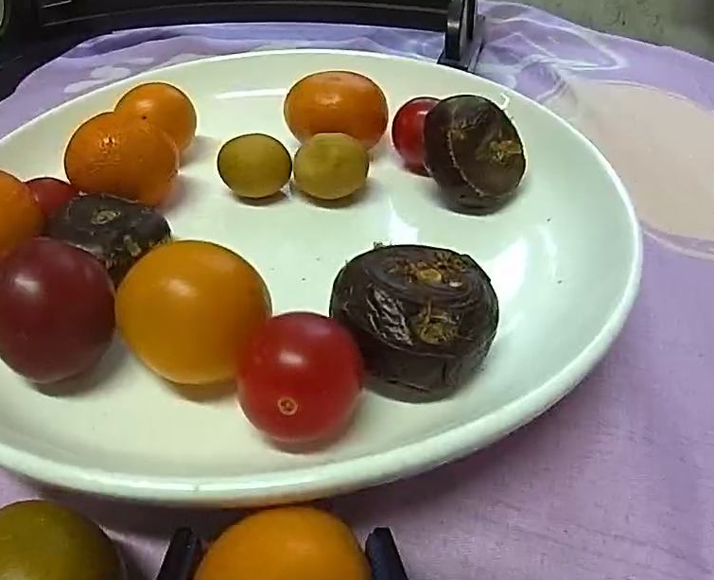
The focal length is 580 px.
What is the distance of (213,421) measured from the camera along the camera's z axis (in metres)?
0.14

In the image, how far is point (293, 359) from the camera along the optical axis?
120 millimetres

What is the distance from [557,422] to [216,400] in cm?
9.3

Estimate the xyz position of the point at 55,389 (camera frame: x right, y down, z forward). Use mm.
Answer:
(-84, 26, 145)

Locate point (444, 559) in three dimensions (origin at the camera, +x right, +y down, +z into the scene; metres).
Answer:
(0.021, 0.060, 0.122)

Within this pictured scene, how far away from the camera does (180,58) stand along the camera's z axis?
0.36 metres

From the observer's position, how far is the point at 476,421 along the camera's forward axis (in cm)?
10.7

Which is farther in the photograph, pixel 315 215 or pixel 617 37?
pixel 617 37

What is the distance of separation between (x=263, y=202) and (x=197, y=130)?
7.0cm

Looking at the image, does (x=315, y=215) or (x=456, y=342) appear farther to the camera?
(x=315, y=215)

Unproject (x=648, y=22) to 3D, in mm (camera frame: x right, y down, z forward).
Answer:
(486, -461, 809)

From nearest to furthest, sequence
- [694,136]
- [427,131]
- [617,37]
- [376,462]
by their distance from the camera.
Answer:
[376,462] < [427,131] < [694,136] < [617,37]

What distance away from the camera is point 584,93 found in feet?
1.02

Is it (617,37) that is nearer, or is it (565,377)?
(565,377)

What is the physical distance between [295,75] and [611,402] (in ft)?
0.71

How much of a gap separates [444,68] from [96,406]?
214 mm

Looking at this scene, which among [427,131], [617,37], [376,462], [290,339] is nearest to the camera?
[376,462]

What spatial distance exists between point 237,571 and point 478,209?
0.544 feet

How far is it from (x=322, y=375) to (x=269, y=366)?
0.037ft

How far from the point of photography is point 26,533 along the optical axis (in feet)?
0.30

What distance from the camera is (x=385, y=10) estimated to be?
0.35m

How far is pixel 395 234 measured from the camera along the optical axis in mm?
207

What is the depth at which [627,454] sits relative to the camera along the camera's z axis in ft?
0.47
